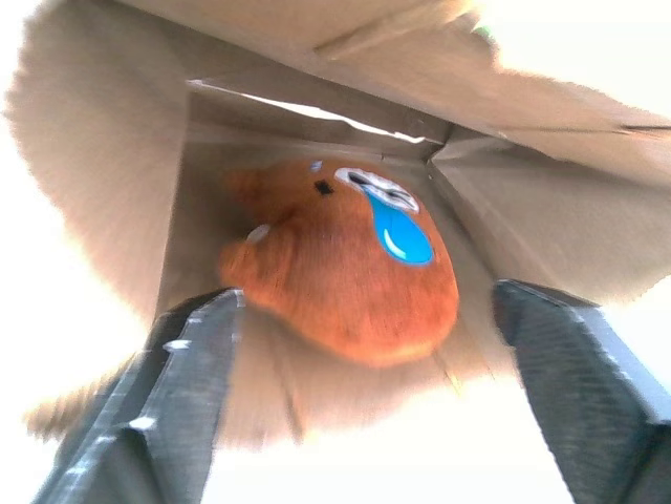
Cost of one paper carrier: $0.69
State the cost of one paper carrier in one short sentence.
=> One paper carrier costs $0.69.
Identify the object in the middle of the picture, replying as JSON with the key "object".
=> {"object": "plush toy"}
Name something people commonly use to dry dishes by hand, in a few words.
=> A tea towel
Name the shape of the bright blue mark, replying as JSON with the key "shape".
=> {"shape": "teardrop"}
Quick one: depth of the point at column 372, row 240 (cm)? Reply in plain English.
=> Its depth is about 18.4 centimeters.
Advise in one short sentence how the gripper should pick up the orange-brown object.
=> Squeeze it gently around its soft body and lift it straight out.
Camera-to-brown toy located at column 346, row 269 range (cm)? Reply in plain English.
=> Roughly 16.5 centimeters from the viewpoint.
